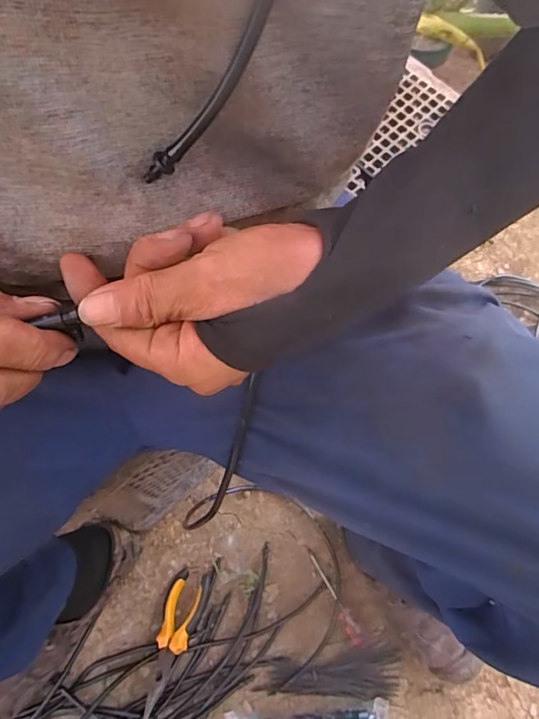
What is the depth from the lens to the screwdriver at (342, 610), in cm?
64.4
